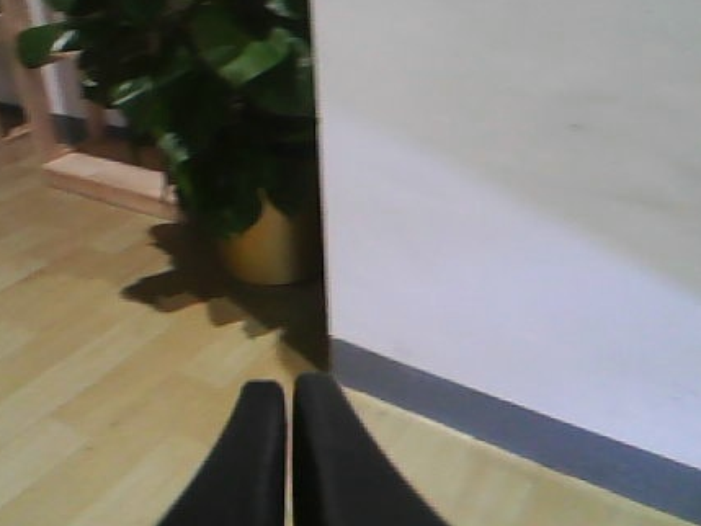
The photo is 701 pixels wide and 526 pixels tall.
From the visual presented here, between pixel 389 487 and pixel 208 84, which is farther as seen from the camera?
pixel 208 84

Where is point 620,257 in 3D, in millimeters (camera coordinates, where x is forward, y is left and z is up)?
(1191, -380, 9)

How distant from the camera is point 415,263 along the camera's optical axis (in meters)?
1.41

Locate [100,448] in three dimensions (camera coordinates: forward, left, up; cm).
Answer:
(151.6, 47.2, -35.1)

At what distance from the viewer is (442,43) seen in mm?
1197

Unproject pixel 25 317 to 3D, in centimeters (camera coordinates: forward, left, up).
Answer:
(191.6, 78.6, -13.4)

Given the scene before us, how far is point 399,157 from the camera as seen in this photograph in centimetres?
133.2

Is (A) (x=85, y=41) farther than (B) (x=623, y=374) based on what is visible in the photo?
Yes

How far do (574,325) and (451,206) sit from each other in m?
0.26

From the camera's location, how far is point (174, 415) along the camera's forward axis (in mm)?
1596

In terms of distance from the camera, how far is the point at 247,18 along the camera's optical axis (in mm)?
1533

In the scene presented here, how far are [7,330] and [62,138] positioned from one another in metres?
1.17

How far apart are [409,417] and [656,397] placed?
1.552ft

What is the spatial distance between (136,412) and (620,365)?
909mm

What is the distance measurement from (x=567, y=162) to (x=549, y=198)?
64 millimetres

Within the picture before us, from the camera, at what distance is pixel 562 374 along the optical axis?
4.386 ft

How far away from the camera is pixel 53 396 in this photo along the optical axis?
165.2 cm

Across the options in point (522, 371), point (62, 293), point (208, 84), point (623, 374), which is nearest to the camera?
point (623, 374)

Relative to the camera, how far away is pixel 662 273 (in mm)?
1170

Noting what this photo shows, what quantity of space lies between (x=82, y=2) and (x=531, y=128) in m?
1.05

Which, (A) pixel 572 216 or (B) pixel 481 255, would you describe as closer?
(A) pixel 572 216

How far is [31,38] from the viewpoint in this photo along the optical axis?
1.60m

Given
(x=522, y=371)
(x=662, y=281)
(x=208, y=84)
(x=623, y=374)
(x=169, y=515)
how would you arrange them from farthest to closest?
1. (x=208, y=84)
2. (x=522, y=371)
3. (x=623, y=374)
4. (x=662, y=281)
5. (x=169, y=515)
